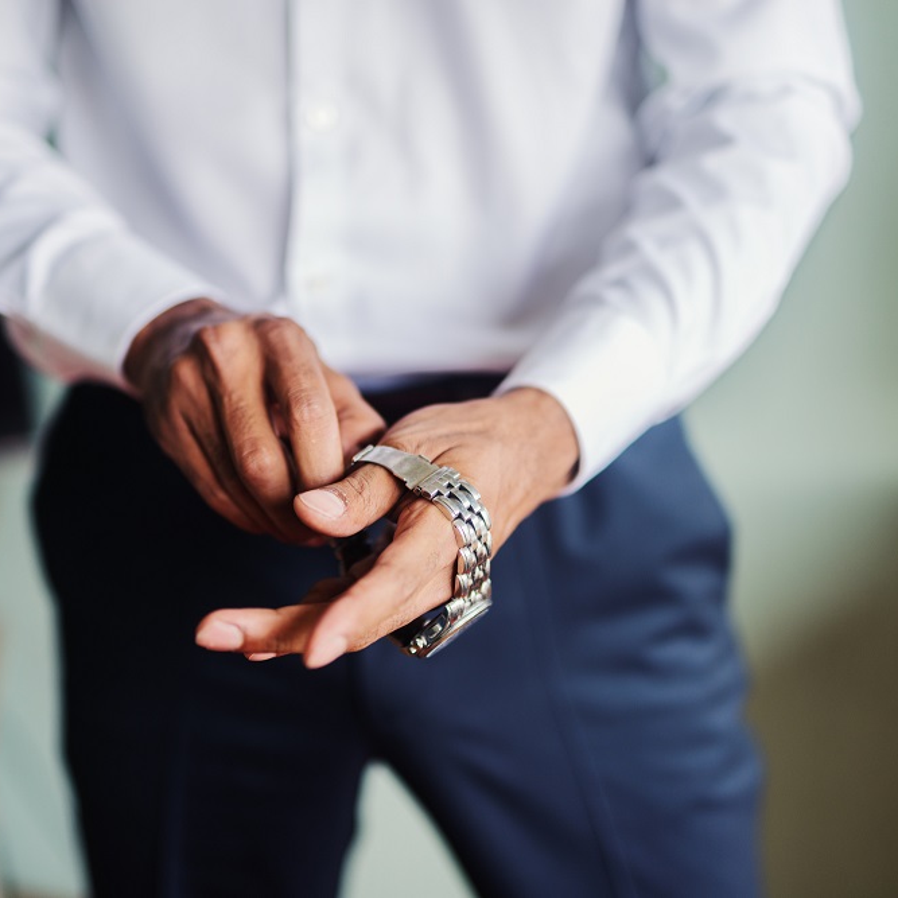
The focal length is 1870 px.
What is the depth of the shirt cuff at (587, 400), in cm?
95.0
